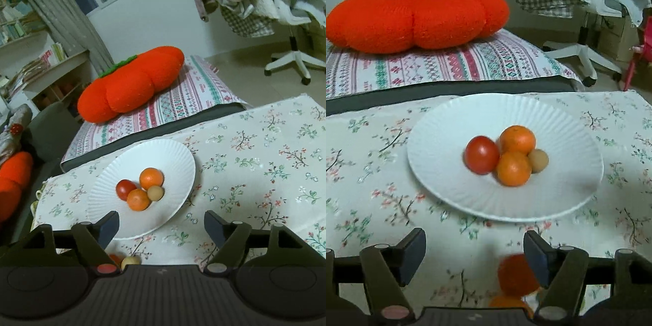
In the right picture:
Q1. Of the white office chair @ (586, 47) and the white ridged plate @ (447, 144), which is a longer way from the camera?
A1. the white office chair

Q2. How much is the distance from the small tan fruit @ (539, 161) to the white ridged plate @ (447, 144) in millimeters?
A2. about 106 mm

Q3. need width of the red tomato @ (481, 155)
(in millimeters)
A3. about 37 mm

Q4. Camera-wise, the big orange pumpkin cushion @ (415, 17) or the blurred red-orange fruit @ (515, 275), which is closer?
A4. the blurred red-orange fruit

